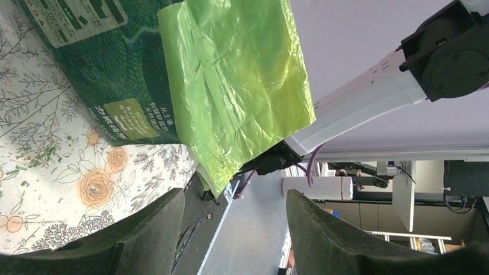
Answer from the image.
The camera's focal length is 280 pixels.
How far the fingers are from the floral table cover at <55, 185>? 19.3cm
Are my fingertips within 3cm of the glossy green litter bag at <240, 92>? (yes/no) No
